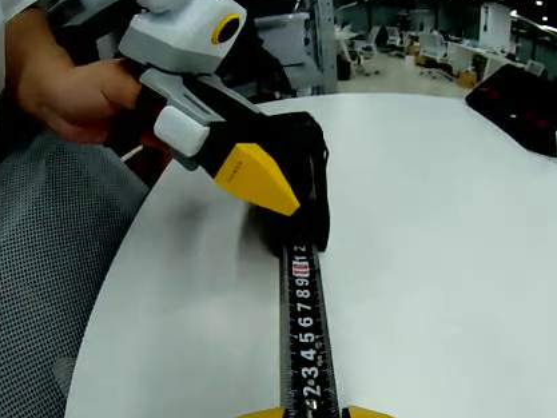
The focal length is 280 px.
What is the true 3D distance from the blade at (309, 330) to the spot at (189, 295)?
9.2 centimetres

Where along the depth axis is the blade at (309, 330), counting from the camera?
12.9 centimetres

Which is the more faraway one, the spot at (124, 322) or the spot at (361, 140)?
The spot at (361, 140)

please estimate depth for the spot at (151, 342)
15.6 centimetres

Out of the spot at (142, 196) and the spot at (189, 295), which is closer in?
The spot at (189, 295)

